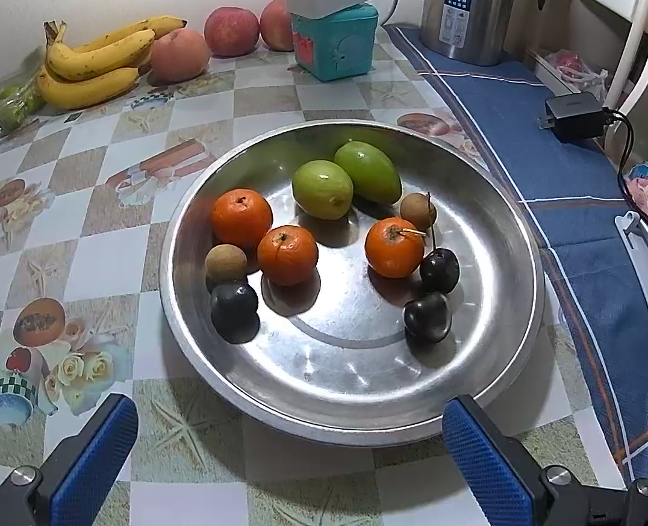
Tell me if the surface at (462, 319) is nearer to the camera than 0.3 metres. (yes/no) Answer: Yes
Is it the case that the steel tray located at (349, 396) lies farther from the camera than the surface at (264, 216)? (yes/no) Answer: No
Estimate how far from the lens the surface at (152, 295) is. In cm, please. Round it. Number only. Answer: 22
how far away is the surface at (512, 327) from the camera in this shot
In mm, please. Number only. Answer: 193
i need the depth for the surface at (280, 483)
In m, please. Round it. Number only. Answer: 0.16
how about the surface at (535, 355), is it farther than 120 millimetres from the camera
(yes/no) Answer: Yes
